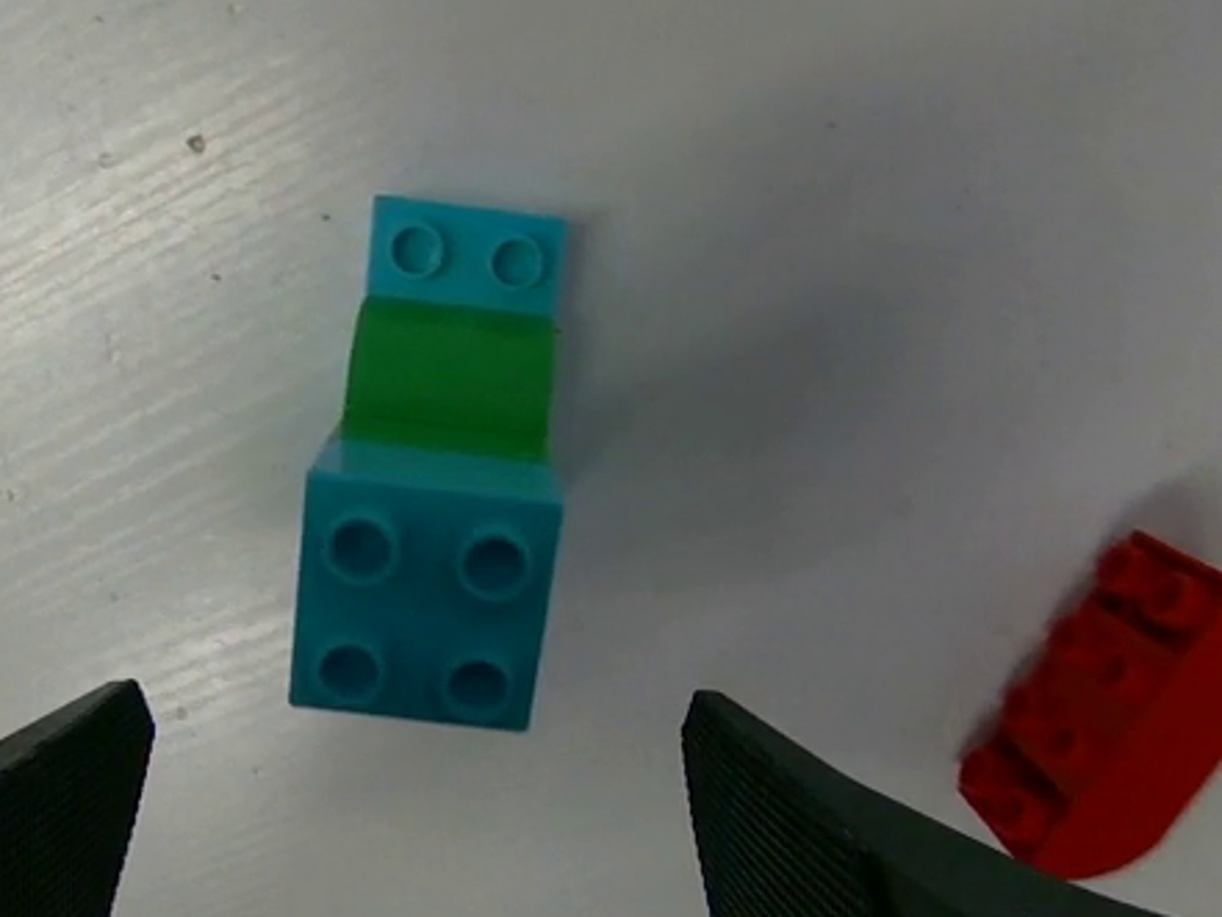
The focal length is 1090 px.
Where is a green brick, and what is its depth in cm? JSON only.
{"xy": [447, 378], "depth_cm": 16.9}
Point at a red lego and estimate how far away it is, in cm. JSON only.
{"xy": [1156, 674], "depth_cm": 18.6}
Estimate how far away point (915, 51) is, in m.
0.180
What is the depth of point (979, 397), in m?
0.199
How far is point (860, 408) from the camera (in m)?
0.200
